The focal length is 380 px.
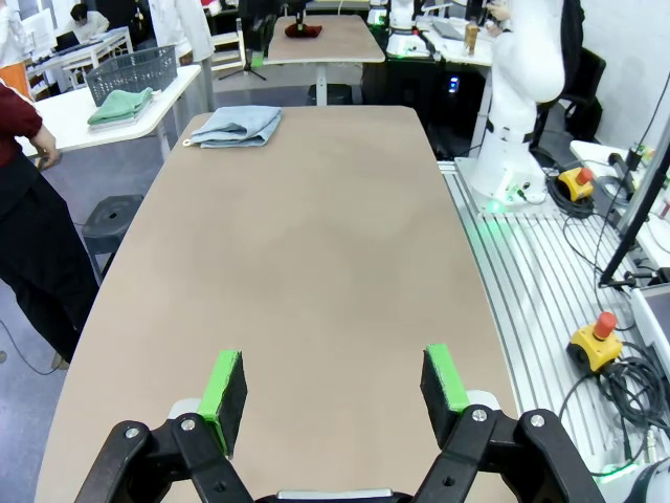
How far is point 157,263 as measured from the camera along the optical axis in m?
0.572

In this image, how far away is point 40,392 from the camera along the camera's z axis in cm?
125.2

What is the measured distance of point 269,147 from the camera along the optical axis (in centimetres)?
80.9

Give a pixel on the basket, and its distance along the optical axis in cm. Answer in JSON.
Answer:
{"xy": [131, 73], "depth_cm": 104.2}

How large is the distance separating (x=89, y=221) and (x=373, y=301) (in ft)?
4.581

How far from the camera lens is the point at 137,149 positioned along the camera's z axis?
2595 mm

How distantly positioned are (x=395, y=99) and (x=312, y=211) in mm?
1525

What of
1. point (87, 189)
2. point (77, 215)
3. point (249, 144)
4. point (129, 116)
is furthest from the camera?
point (87, 189)

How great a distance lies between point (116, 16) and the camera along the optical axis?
2.948 m

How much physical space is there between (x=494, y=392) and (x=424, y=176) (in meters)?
0.449

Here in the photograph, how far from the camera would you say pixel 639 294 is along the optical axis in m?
0.606

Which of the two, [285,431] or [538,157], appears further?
[538,157]

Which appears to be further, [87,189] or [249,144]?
[87,189]

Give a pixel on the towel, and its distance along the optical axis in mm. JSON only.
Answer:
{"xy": [239, 125], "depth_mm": 812}

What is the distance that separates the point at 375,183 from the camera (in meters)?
0.707

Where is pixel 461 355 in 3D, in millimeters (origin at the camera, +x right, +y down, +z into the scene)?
(164, 124, 458)

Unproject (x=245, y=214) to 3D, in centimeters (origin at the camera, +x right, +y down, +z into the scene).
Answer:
(-15.3, -7.8, 65.2)

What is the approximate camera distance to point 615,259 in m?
0.595

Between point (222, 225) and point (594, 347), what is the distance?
2.225 ft
